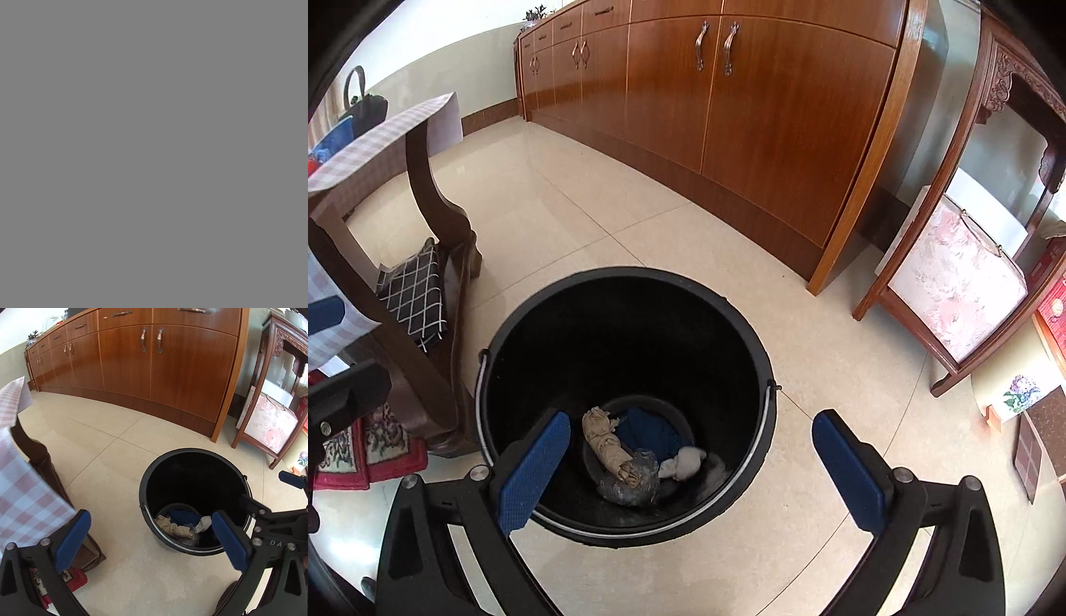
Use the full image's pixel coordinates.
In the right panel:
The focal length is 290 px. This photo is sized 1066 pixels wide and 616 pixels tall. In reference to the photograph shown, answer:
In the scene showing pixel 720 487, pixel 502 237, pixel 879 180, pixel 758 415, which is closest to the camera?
pixel 720 487

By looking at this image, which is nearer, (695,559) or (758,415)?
(758,415)

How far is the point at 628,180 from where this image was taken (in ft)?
2.860

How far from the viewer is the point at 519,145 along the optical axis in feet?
3.772

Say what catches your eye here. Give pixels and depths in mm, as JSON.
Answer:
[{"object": "bucket", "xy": [734, 341], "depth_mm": 254}]

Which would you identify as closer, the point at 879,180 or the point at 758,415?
the point at 758,415

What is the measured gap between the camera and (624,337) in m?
0.338

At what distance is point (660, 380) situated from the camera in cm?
40.6

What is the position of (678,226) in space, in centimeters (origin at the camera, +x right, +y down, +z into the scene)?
(-3.1, -26.1, 72.6)

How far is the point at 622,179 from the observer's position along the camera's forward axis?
0.877 metres

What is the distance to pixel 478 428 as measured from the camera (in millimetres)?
165

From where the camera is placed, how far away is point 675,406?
1.394 ft

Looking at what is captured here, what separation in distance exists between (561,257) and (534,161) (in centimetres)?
77.7

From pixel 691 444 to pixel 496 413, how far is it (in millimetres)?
271

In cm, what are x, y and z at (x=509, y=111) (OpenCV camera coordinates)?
(-159.6, -189.8, 165.7)

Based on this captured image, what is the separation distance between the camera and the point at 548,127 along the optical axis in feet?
4.255

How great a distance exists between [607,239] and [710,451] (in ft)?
1.795

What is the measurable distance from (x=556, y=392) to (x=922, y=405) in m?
0.692
